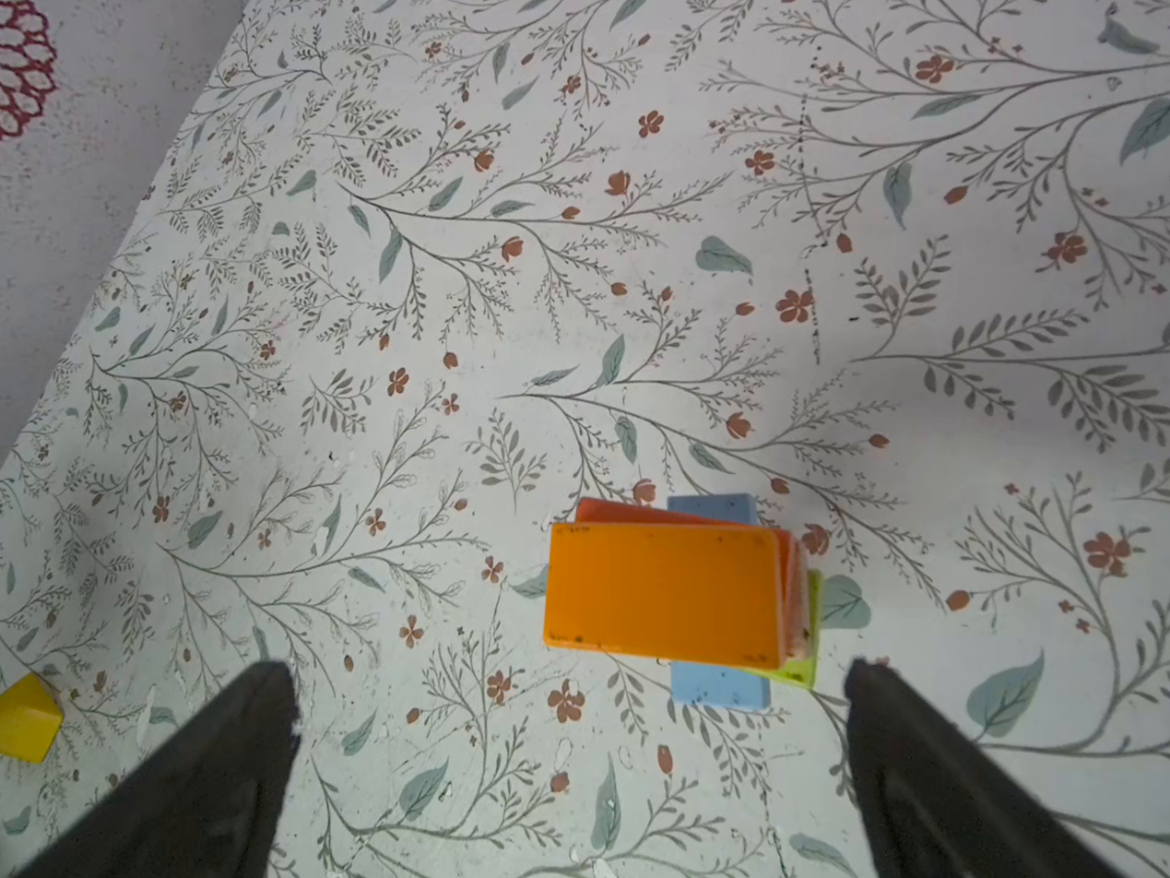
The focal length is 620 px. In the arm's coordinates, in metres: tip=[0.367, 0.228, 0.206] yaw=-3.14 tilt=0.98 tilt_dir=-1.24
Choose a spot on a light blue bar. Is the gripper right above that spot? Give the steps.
Light blue bar: pixel (723, 686)
Going straight down, the gripper lands at: (729, 678)
Offset right in the image ≈ -0.002 m
Offset up in the image ≈ -0.002 m
Image right, in the arm's axes = (cos(yaw), sin(yaw)) = (cos(-3.14), sin(-3.14)) = (-1.000, -0.002)
Image up, in the arm's axes = (-sin(yaw), cos(yaw)) = (0.002, -1.000)
Move = offset right × image right + offset up × image up = -0.002 × (-1.000, -0.002) + (-0.002) × (0.002, -1.000) = (0.002, 0.002) m
New position = tip + move = (0.367, 0.228) + (0.002, 0.002) = (0.369, 0.230) m
Distance to move = √(0.002² + 0.002²) = 0.003 m
Lined up (within 0.02 m)? 0.003 < 0.02, so yes
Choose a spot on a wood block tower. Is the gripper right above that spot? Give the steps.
Wood block tower: pixel (665, 589)
Going straight down, the gripper lands at: (729, 678)
Offset right in the image ≈ 0.000 m
Offset up in the image ≈ 0.019 m
Image right, in the arm's axes = (cos(yaw), sin(yaw)) = (cos(-3.14), sin(-3.14)) = (-1.000, -0.002)
Image up, in the arm's axes = (-sin(yaw), cos(yaw)) = (0.002, -1.000)
Move = offset right × image right + offset up × image up = 0.000 × (-1.000, -0.002) + 0.019 × (0.002, -1.000) = (0.000, -0.019) m
New position = tip + move = (0.367, 0.228) + (0.000, -0.019) = (0.367, 0.209) m
Distance to move = √(0.000² + (-0.019)²) = 0.019 m
Lined up (within 0.02 m)? 0.019 < 0.02, so yes
